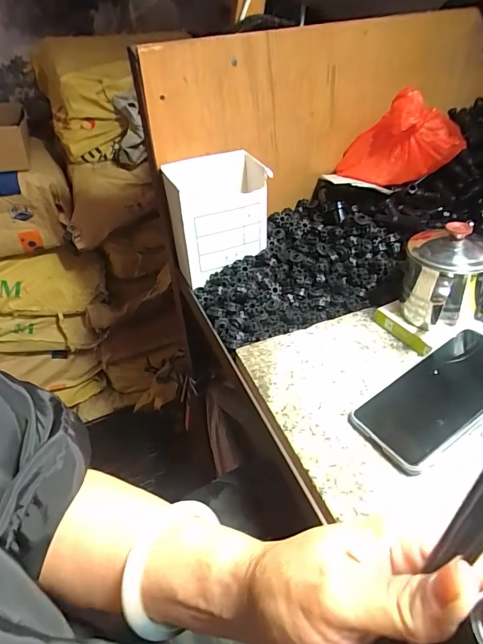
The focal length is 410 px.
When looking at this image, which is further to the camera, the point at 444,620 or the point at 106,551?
the point at 106,551

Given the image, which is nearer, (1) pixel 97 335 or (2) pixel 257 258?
(2) pixel 257 258

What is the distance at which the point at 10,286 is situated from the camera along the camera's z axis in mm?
988

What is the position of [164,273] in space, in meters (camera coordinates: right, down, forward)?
(-0.202, -0.127, 1.085)

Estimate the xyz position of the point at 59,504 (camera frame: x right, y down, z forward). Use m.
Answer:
(-0.112, 0.112, 0.253)

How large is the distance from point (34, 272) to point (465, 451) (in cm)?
97.4

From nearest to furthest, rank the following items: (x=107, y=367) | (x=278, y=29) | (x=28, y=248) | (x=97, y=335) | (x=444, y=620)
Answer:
(x=444, y=620)
(x=278, y=29)
(x=28, y=248)
(x=97, y=335)
(x=107, y=367)

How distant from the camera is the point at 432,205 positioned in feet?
1.958

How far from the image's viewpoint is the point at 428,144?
1.786 ft

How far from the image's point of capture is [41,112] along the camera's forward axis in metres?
1.227

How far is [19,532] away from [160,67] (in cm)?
47.3

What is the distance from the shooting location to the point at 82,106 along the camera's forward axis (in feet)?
2.880

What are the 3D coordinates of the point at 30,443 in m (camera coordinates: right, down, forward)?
(-0.133, 0.077, 0.260)

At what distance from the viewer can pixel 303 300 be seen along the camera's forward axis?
0.521 m

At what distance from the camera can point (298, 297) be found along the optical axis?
0.528 m

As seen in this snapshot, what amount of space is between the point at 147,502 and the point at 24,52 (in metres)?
1.340

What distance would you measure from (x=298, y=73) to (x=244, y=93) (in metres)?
0.070

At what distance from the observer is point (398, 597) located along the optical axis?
0.466 feet

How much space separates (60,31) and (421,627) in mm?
1490

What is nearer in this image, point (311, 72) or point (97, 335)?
point (311, 72)

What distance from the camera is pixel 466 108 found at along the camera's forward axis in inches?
26.14

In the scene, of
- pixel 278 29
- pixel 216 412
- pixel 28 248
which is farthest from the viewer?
pixel 28 248

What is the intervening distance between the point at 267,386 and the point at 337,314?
146mm
